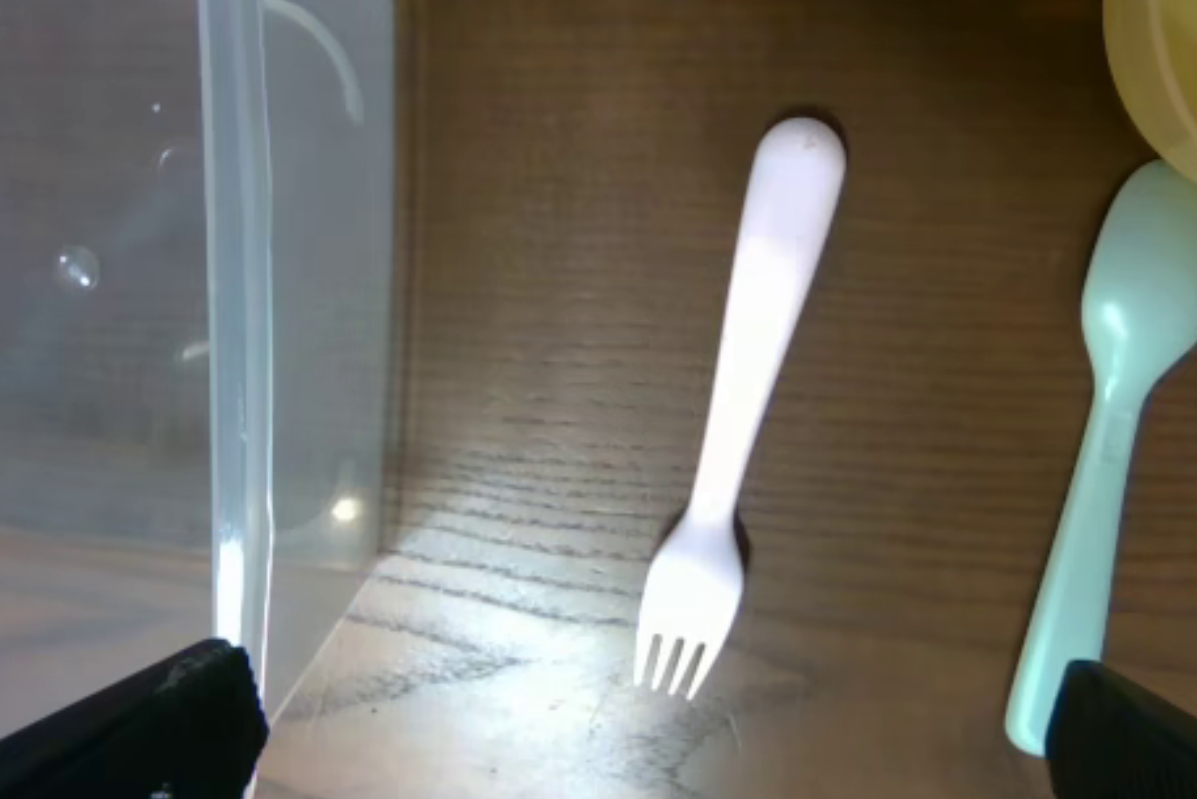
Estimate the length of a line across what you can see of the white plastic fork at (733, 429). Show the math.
Actual span ≈ 15.8 cm
Edges: (668, 691), (811, 119)
Span in the image = sqrt((811 - 668)^2 + (691 - 119)^2) = 590 px
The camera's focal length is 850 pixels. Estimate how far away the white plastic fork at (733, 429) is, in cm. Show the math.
Depth = focal length * actual span / span in the image = 850 * 15.8 / 590 = 22.8 cm
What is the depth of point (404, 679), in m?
0.248
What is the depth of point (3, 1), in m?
0.211
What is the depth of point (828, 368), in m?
0.219
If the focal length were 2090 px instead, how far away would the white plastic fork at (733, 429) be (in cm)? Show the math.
Depth = focal length * actual span / span in the image = 2090 * 15.8 / 590 = 56.0 cm
